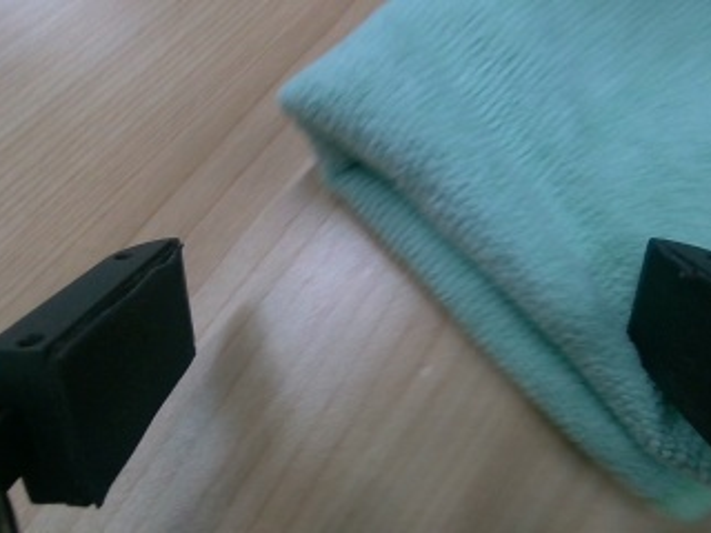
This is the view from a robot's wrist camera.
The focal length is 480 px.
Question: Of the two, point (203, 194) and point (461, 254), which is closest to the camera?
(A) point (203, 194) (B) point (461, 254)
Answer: B

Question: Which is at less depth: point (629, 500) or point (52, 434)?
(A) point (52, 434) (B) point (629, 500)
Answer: A

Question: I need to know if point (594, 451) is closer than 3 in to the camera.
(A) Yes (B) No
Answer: B

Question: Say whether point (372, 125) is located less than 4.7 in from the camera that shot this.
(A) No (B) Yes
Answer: B

